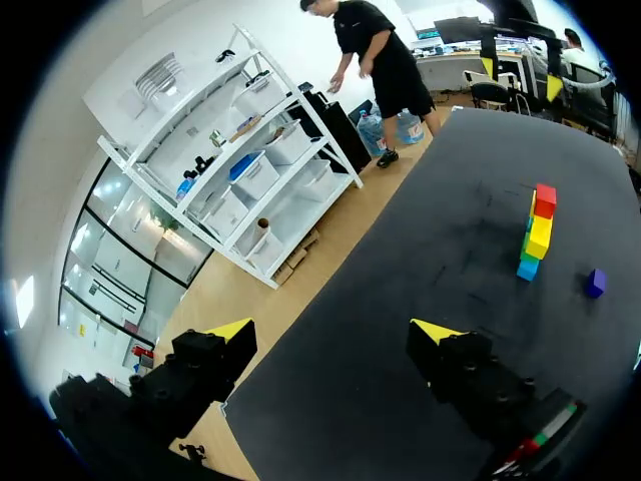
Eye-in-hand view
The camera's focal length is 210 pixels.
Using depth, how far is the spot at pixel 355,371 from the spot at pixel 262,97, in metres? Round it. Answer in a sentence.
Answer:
The real-world distance between the spot at pixel 355,371 and the spot at pixel 262,97 is approximately 1.42 metres.
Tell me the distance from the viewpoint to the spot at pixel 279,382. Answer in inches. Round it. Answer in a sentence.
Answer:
The spot at pixel 279,382 is at a depth of 13 inches.
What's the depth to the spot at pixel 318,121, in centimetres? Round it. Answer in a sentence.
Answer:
The estimated depth of the spot at pixel 318,121 from the camera is 133 centimetres.
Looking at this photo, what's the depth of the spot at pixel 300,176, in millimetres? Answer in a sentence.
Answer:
The distance between the lens and the spot at pixel 300,176 is 1585 millimetres.
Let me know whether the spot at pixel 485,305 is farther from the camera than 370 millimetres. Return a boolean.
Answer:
False
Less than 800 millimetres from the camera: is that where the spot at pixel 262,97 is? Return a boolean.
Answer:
False
